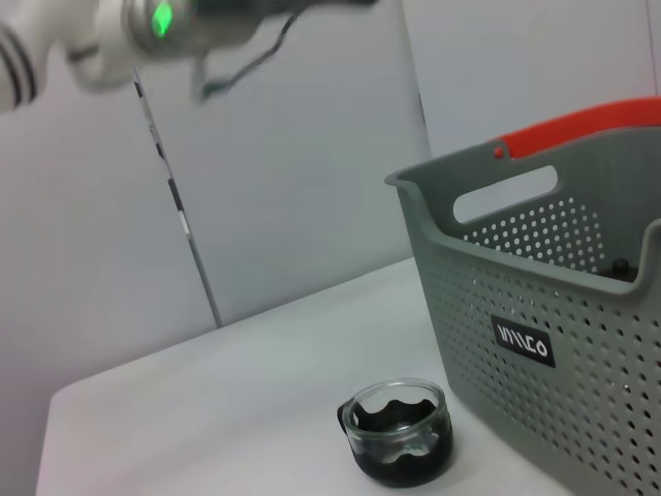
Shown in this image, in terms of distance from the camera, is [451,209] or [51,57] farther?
[51,57]

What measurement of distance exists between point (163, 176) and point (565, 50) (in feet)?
1.663

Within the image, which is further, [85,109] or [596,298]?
[85,109]

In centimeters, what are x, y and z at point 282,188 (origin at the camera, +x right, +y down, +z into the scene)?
(-7.6, -8.8, 88.1)

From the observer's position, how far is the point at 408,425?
485mm

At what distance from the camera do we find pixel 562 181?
0.580m

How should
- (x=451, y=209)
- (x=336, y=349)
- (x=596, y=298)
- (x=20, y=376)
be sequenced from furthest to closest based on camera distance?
(x=20, y=376), (x=336, y=349), (x=451, y=209), (x=596, y=298)

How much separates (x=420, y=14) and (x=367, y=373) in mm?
493

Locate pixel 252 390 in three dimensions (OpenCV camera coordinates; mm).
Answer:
(-88, 146, 660)

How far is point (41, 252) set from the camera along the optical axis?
31.58 inches

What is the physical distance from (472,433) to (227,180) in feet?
1.665

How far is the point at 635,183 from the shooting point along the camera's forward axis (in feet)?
1.873

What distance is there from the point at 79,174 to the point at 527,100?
1.810ft

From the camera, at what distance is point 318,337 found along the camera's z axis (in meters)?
0.748

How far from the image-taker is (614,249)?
60.1 cm

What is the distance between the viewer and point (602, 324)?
310mm

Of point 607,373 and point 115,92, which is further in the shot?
point 115,92

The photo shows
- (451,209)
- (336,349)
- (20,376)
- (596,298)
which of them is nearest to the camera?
(596,298)

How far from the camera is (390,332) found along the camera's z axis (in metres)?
0.705

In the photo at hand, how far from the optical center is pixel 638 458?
31.6cm

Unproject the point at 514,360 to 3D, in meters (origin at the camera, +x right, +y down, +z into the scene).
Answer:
(0.112, 0.069, 0.396)

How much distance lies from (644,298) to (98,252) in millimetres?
705

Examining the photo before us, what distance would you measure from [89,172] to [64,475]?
1.236ft
